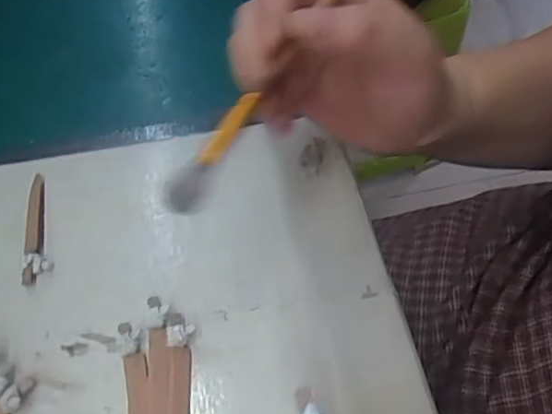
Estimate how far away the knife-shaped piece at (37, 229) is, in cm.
26.4
